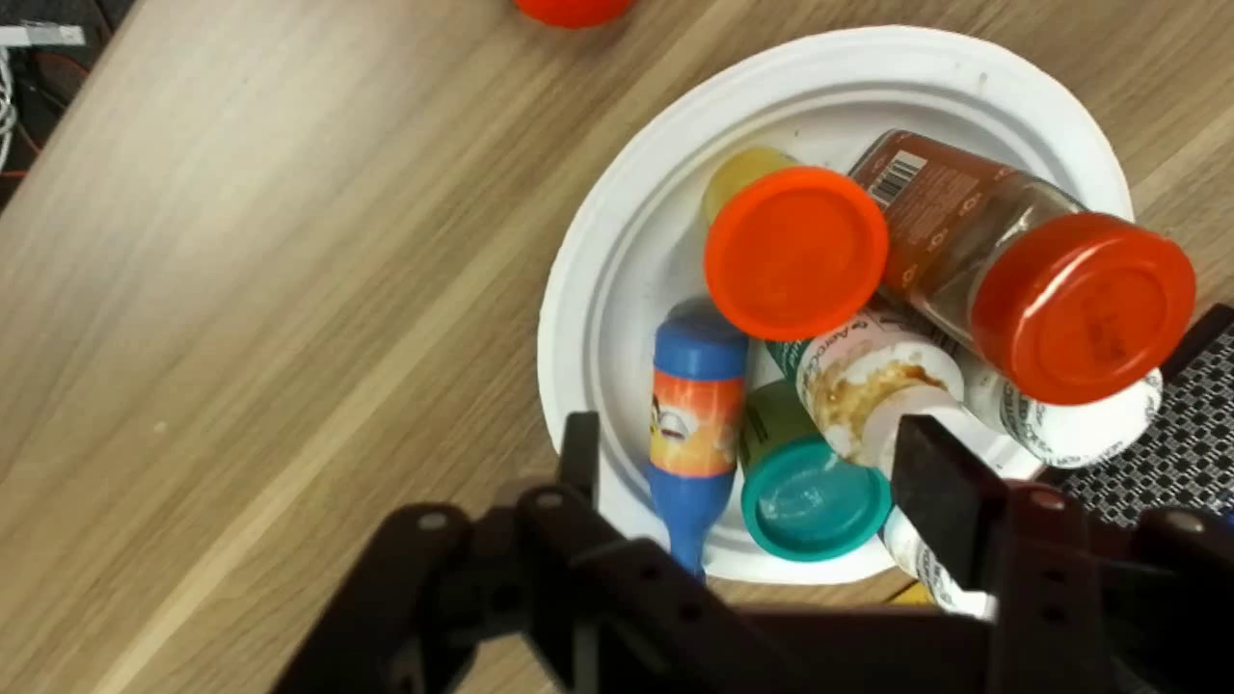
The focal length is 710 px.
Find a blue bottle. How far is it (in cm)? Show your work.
Location: (696, 413)
Edges: (651, 433), (737, 441)
Span in pixels = √((737 - 651)² + (441 - 433)²) = 86 px
True span ≈ 3.0 cm
Distance = focal length × true span / span in pixels = 710 × 3.0 / 86 = 24.8 cm
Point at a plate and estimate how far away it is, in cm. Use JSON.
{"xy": [570, 317], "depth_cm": 24.1}
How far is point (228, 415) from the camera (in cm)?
26.6
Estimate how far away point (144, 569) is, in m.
0.29
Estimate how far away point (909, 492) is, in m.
0.16
